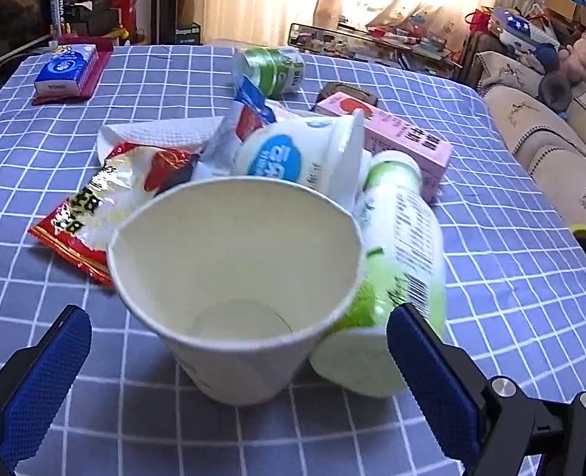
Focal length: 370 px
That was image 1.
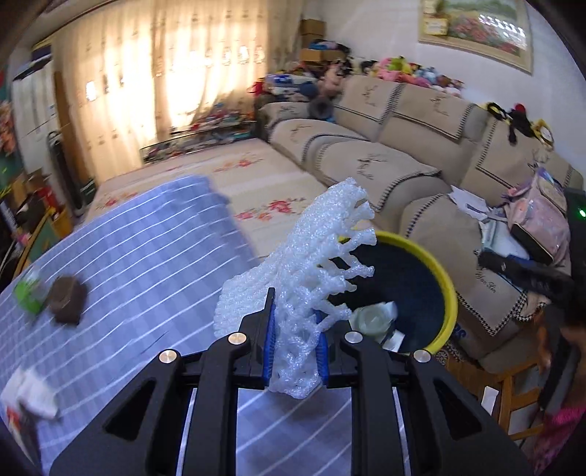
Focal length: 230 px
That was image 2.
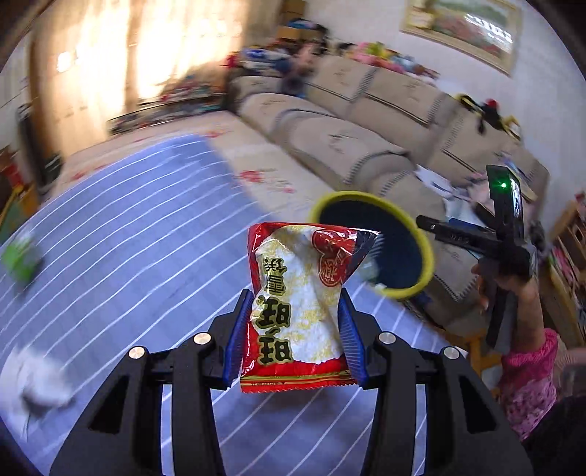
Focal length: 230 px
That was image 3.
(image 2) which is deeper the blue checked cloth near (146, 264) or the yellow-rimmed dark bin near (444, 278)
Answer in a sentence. Between the blue checked cloth near (146, 264) and the yellow-rimmed dark bin near (444, 278), the object deeper in the scene is the yellow-rimmed dark bin.
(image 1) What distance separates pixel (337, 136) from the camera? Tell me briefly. In camera coordinates, pixel (337, 136) has a depth of 0.149 meters.
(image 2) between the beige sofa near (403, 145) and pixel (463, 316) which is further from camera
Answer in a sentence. Between the beige sofa near (403, 145) and pixel (463, 316), the more distant from the lens is the beige sofa near (403, 145).
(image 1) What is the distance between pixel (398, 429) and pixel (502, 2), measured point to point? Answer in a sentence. The direct distance between pixel (398, 429) and pixel (502, 2) works out to 3.172 meters.
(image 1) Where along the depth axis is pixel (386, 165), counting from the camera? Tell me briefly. The z-distance from the camera to pixel (386, 165) is 0.221 meters.
